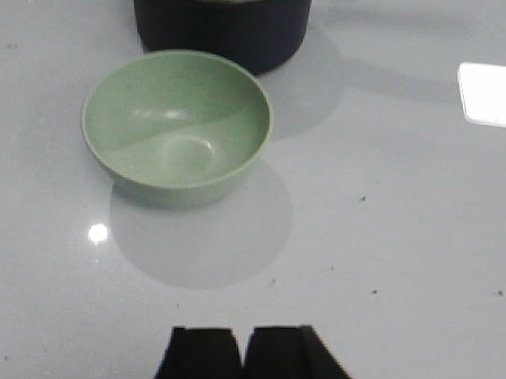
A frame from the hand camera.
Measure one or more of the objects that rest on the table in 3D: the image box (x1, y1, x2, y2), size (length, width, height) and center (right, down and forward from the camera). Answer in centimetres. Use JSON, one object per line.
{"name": "green bowl", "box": [82, 50, 272, 207], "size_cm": [13.6, 13.0, 5.4], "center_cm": [-5.9, -3.8, 42.6]}

